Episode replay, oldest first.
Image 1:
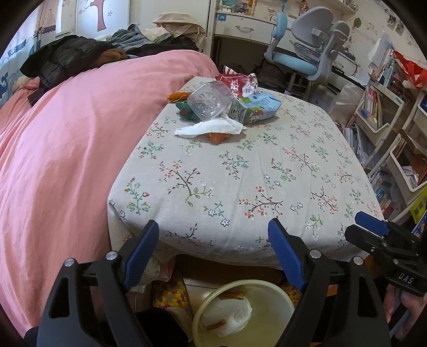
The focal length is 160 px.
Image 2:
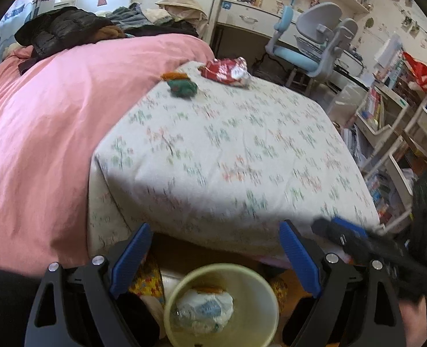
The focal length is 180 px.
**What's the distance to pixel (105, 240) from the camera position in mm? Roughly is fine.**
222mm.

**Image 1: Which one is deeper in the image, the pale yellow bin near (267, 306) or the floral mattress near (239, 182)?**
The pale yellow bin.

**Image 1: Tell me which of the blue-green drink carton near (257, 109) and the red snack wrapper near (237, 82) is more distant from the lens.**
The red snack wrapper.

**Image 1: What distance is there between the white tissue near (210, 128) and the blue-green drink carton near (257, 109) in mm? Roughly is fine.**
115mm.

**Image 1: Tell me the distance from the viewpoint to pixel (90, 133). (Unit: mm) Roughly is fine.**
199mm.

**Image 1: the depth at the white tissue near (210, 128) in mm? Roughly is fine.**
254mm.

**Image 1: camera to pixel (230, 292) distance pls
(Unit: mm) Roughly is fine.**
440mm.

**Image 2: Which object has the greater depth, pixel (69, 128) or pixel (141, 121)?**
Pixel (141, 121).

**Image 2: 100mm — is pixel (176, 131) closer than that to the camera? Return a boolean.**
False

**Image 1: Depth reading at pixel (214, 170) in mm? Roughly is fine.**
226mm.

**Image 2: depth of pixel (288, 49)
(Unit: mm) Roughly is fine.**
765mm.

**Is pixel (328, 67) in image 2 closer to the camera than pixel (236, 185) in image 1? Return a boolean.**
False

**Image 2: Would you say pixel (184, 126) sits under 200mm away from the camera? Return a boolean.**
False

